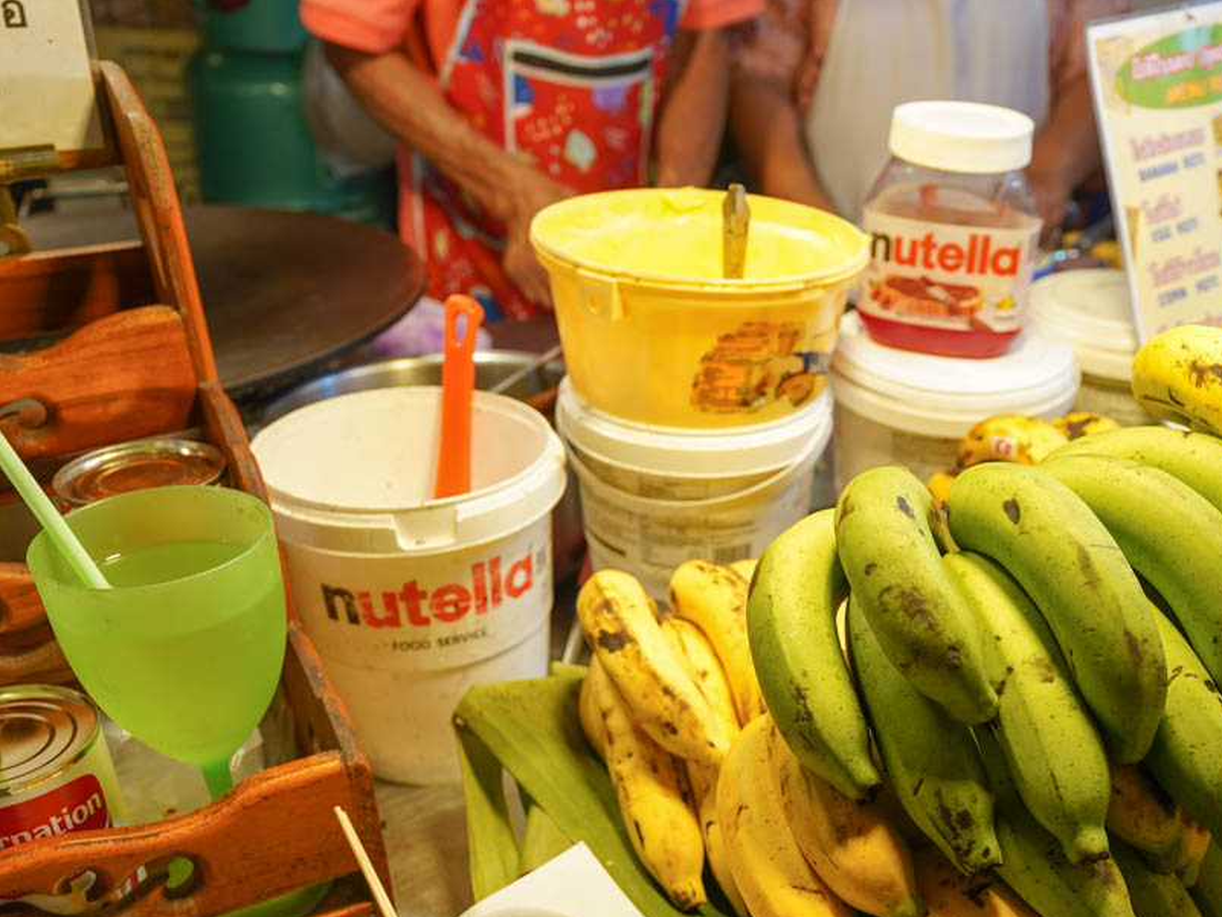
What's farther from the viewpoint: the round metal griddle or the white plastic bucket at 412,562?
Depth comparison of the round metal griddle and the white plastic bucket at 412,562: the farther is the round metal griddle.
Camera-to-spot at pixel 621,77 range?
Along the camera's viewing axis, the spot at pixel 621,77 is 50.4 inches out.
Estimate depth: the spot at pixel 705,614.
Looking through the camera, the spot at pixel 705,614 is about 25.2 inches away.
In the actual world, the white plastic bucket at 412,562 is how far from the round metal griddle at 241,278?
Between the white plastic bucket at 412,562 and the round metal griddle at 241,278, the distance is 17.1 inches.
